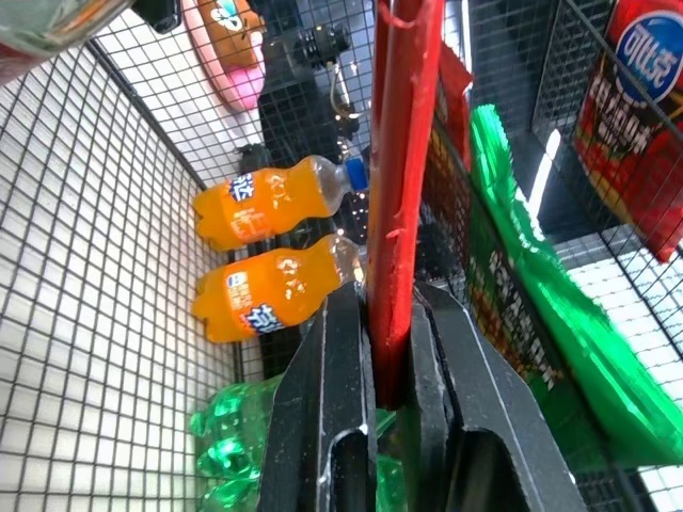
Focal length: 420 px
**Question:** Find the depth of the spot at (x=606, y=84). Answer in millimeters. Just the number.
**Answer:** 298

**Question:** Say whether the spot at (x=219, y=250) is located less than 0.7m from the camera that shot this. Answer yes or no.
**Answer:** Yes

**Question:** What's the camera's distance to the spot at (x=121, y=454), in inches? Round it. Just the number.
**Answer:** 8

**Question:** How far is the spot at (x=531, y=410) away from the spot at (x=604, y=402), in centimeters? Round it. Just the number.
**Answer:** 9

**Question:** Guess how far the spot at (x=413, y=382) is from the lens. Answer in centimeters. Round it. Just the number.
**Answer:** 7

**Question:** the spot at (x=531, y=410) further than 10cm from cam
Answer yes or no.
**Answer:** No

